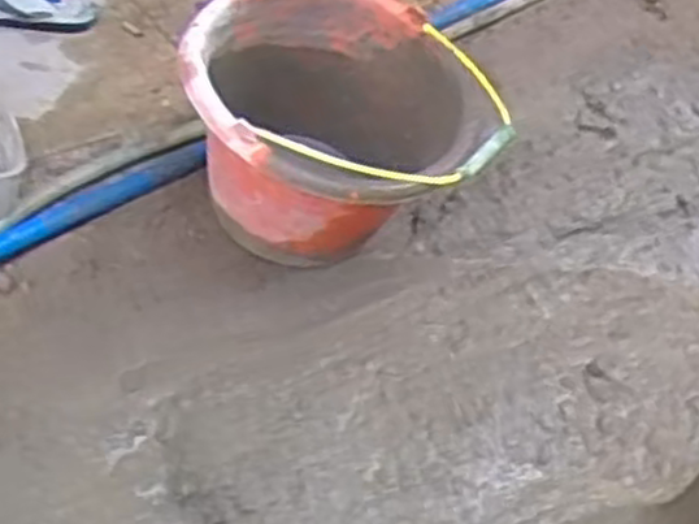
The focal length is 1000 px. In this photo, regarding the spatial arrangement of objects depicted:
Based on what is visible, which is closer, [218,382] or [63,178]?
[218,382]

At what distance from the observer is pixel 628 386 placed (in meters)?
0.945

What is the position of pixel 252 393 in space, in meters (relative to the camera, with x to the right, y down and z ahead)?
(-0.089, 0.121, 0.924)

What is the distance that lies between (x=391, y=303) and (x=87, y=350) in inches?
12.07

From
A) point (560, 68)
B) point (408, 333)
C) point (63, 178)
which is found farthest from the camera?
point (560, 68)

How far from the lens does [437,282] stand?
1076 mm

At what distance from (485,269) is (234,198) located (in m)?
0.304

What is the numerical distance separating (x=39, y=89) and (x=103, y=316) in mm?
361

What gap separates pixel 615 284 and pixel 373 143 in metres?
0.304

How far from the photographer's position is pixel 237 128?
2.907 feet

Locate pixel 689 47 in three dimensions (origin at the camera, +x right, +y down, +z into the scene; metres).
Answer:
(0.511, -0.323, 1.533)

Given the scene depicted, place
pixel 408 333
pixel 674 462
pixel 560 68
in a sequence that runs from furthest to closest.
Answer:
pixel 560 68
pixel 408 333
pixel 674 462

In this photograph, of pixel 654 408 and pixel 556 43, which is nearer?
pixel 654 408

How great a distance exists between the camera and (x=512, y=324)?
3.251 ft

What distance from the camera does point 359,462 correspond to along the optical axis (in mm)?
863

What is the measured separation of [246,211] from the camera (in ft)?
3.280

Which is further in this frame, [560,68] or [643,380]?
[560,68]

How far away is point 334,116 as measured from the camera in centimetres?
108.9

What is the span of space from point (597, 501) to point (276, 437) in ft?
0.909

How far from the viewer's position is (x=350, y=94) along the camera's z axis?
1.087m

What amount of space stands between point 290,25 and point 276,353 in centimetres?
36.0

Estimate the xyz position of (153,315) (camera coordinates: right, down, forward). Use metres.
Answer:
(-0.198, 0.054, 1.006)

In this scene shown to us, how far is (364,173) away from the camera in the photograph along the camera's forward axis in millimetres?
887
